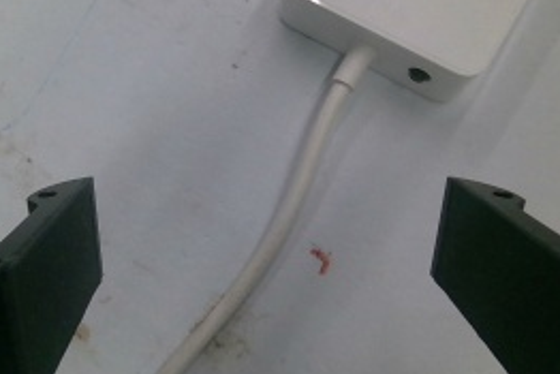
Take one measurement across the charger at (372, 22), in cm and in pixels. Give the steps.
Real size ≈ 8.7 cm
Opposite edges: (285, 22), (514, 22)
Size in pixels = 514 - 285 = 229 px
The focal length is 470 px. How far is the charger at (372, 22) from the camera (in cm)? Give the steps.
Depth = focal length × real size / size in pixels = 470 × 8.7 / 229 = 17.9 cm
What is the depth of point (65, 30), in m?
0.22
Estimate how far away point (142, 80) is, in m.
0.21
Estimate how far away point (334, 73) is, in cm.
18.7
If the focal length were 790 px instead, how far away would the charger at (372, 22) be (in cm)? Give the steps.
Depth = focal length × real size / size in pixels = 790 × 8.7 / 229 = 30.0 cm
